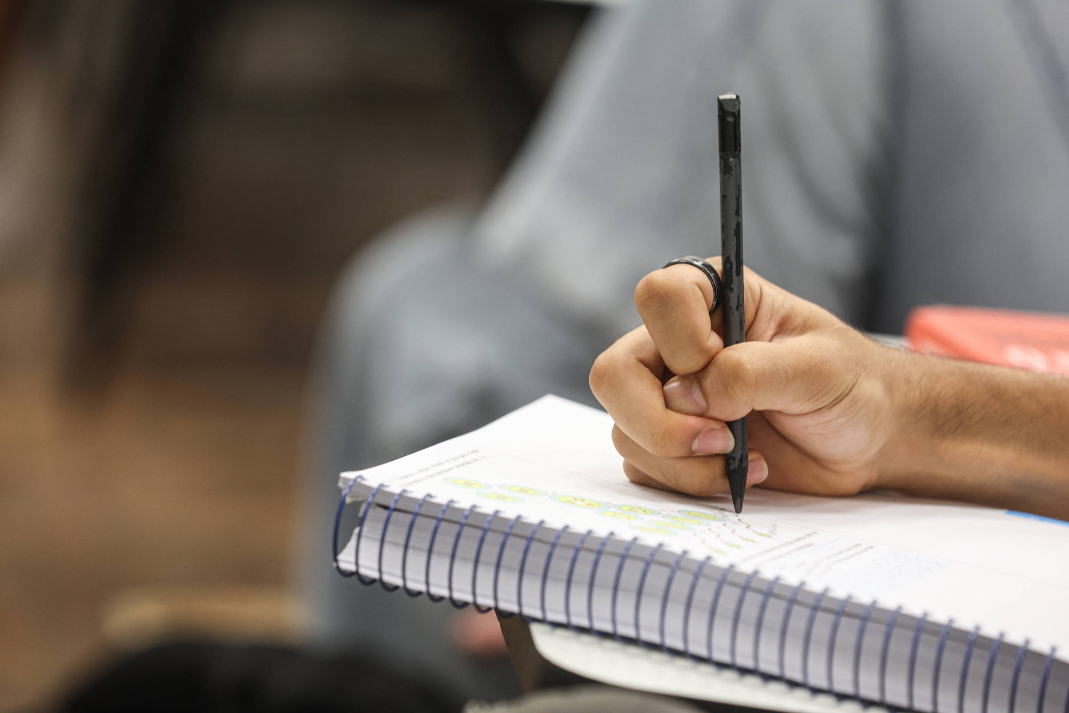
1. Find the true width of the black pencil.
0.7 cm
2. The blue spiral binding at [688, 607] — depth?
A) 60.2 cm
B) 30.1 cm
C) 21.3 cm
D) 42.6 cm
D
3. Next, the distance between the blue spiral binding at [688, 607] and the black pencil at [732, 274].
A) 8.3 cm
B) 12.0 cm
B
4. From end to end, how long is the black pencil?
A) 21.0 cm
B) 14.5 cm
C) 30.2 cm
B
